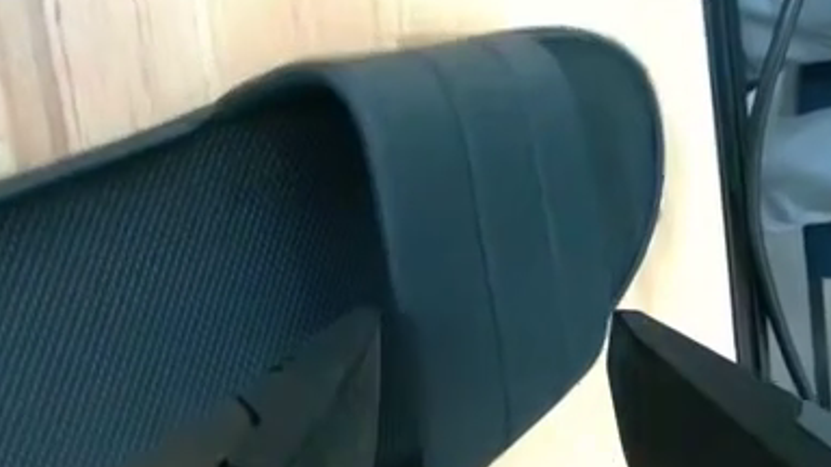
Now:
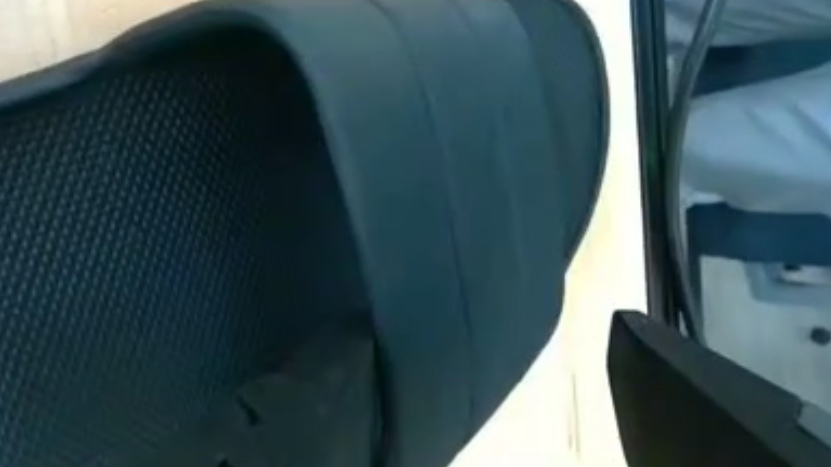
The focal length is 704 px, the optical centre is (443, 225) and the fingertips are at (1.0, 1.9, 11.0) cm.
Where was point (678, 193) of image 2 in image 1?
[780, 213]
